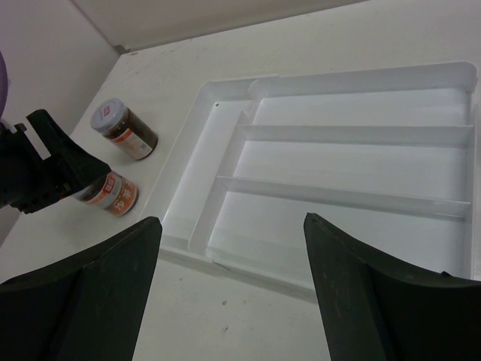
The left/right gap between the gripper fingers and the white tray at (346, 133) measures 13 cm to the right.
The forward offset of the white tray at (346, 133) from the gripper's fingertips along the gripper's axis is 19 cm.
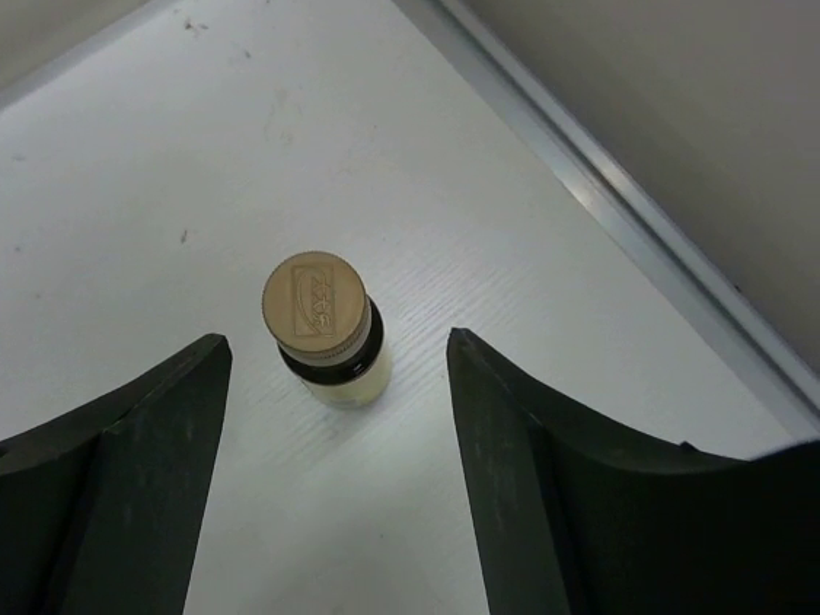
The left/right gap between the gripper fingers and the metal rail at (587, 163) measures 14 cm to the right.
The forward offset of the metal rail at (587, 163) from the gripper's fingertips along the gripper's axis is 18 cm.
